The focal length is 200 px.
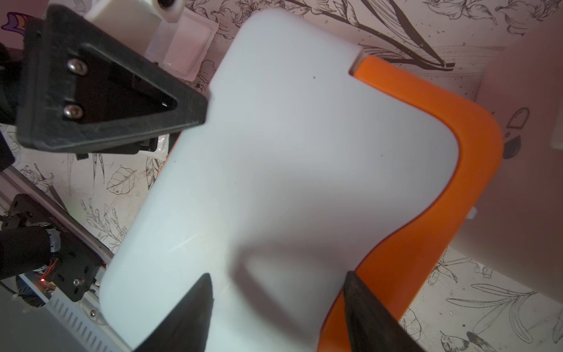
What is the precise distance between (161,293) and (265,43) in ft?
0.483

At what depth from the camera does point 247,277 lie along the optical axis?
11.1cm

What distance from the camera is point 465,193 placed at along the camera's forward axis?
9.3 centimetres

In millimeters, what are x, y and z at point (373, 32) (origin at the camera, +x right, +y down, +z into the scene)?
(124, -166, 251)

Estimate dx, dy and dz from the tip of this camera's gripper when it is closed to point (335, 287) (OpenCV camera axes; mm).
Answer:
(30, 5, 7)

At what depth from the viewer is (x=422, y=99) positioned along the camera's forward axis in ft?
0.324

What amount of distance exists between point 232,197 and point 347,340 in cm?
8.9

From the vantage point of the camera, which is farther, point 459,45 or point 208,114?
point 459,45

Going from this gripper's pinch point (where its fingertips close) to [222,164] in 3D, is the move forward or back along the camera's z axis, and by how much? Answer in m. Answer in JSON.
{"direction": "forward", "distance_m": 0.019}

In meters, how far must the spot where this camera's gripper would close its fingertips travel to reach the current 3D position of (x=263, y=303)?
0.023

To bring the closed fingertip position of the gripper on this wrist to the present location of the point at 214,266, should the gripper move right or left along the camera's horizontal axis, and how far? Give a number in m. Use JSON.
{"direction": "left", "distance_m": 0.036}

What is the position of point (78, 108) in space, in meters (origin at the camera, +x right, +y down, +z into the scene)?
(-0.100, -0.031, 0.100)

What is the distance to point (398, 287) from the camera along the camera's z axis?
0.314 ft

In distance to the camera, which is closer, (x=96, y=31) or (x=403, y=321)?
(x=96, y=31)

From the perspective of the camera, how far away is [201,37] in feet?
0.968

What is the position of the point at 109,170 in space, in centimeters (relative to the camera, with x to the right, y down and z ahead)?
(-26.7, -0.3, 31.6)

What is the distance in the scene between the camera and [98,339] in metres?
0.296

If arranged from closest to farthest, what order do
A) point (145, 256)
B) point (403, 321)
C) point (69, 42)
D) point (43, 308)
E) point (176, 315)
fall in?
point (176, 315), point (69, 42), point (145, 256), point (403, 321), point (43, 308)

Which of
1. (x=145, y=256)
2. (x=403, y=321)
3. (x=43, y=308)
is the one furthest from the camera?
(x=43, y=308)

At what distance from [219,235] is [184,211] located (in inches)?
0.95

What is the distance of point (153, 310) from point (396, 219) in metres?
0.143

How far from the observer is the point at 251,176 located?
11.2 centimetres

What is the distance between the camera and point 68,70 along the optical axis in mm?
95

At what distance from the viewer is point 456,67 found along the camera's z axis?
0.231 m

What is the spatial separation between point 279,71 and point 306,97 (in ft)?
0.070

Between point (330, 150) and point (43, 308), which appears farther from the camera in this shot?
point (43, 308)

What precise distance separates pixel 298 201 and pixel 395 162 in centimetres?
5.2
